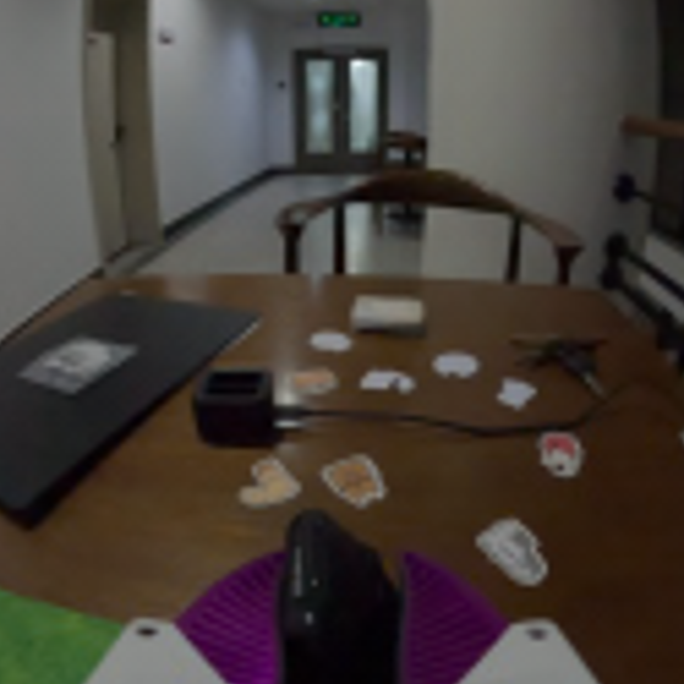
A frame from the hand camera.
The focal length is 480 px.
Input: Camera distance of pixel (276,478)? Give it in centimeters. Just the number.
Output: 27.5
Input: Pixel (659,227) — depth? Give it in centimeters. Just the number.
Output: 441.9
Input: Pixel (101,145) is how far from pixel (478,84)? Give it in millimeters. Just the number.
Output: 2590
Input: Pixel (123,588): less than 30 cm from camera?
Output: yes
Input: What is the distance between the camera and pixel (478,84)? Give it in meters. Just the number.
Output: 1.293
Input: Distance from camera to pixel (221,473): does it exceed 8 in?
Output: yes
